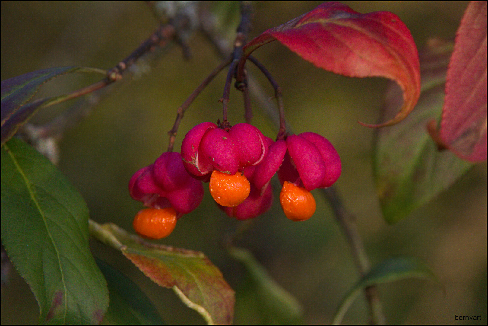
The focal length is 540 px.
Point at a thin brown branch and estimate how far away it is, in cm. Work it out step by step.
Location: (191, 100)
Edges: (168, 150), (229, 56)
Size in pixels = √((229 - 168)² + (150 - 56)²) = 112 px
True size ≈ 1.7 cm
Depth = focal length · true size / size in pixels = 540 · 1.7 / 112 = 8.2 cm
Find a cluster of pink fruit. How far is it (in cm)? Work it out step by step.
Location: (239, 172)
Edges: (130, 180), (339, 164)
Size in pixels = √((339 - 130)² + (180 - 164)²) = 210 px
True size ≈ 2.9 cm
Depth = focal length · true size / size in pixels = 540 · 2.9 / 210 = 7.5 cm
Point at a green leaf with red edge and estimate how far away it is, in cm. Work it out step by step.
Location: (414, 144)
Edges: (398, 220), (435, 40)
Size in pixels = √((435 - 398)² + (220 - 40)²) = 184 px
True size ≈ 3.5 cm
Depth = focal length · true size / size in pixels = 540 · 3.5 / 184 = 10.3 cm
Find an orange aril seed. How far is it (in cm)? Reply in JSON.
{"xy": [154, 222], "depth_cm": 8.2}
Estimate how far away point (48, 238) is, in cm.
8.3
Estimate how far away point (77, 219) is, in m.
0.087
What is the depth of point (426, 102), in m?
0.107
